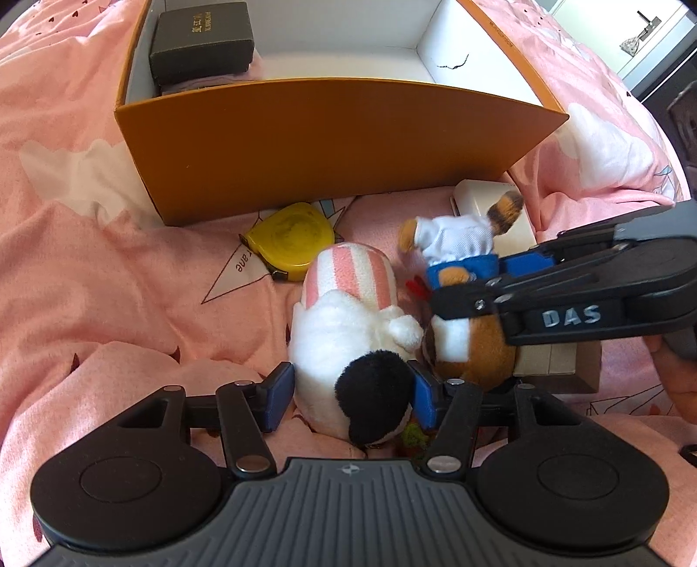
What's the camera's distance to the pink duvet at [117, 305], in cm? Answer in JSON.
Answer: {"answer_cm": 13.3}
Would a ruler show the black ear at [373, 391] as wider than 1 cm? Answer in JSON.
Answer: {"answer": true}
Determine whether the black ear at [373, 391] or the dark grey box at [209, 40] is closer to the camera. Answer in JSON.
Answer: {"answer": "black ear"}
